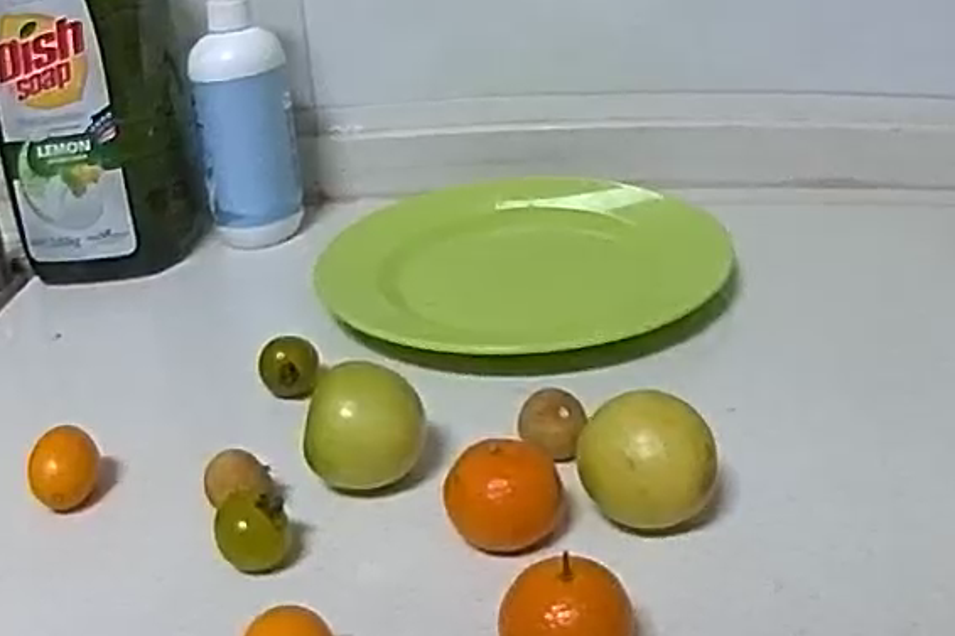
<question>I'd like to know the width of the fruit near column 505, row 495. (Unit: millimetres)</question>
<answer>43</answer>
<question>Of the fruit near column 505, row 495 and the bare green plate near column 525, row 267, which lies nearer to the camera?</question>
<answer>fruit</answer>
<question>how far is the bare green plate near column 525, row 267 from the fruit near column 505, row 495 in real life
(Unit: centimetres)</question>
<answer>23.9</answer>
